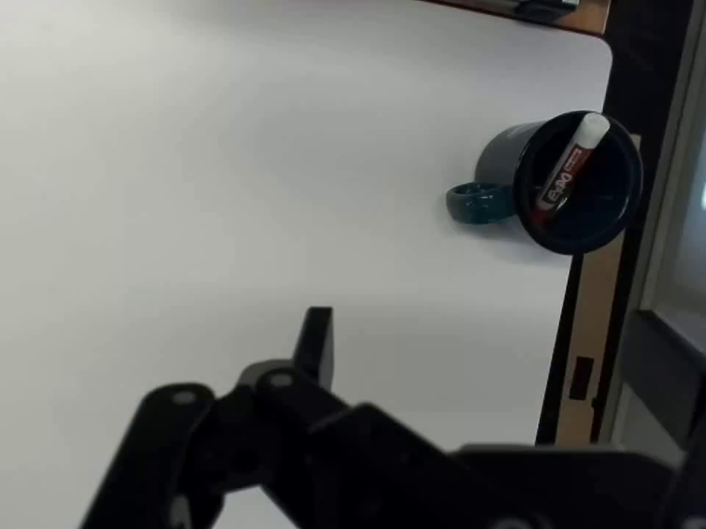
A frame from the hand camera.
depth of the spot at pixel <686, 388>: 12 cm.
nearest to cam (the spot at pixel <411, 343>|the spot at pixel <637, 143>): The spot at pixel <411, 343>.
estimated depth of the spot at pixel <217, 36>: 42 cm.
the spot at pixel <107, 70> camera distance: 41 cm.
distance from the spot at pixel <686, 388> to the spot at pixel <411, 343>: 38 cm.
depth diff the spot at pixel <122, 84> - the spot at pixel <463, 461>: 33 cm.
